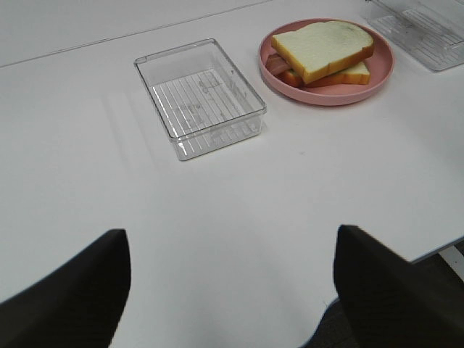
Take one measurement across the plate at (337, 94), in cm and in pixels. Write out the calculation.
Physical size ≈ 20.4 cm
Edges: (259, 61), (394, 61)
Size in the image = 394 − 259 = 135 px
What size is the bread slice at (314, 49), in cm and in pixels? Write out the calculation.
Physical size ≈ 13.3 cm
Edges: (286, 61), (363, 30)
Size in the image = √((363 − 286)² + (61 − 30)²) = 83 px
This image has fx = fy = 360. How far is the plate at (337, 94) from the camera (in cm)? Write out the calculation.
Distance from the camera = focal length × physical size / size in the image = 360 × 20.4 / 135 = 54.4 cm
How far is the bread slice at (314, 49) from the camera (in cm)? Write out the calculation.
Distance from the camera = focal length × physical size / size in the image = 360 × 13.3 / 83 = 57.7 cm
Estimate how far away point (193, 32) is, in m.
0.680
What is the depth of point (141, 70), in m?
0.553
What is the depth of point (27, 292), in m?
0.080
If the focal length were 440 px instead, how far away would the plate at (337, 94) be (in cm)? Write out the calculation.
Distance from the camera = focal length × physical size / size in the image = 440 × 20.4 / 135 = 66.5 cm
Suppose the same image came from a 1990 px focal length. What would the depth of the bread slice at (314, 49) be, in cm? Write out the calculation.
Distance from the camera = focal length × physical size / size in the image = 1990 × 13.3 / 83 = 318.9 cm
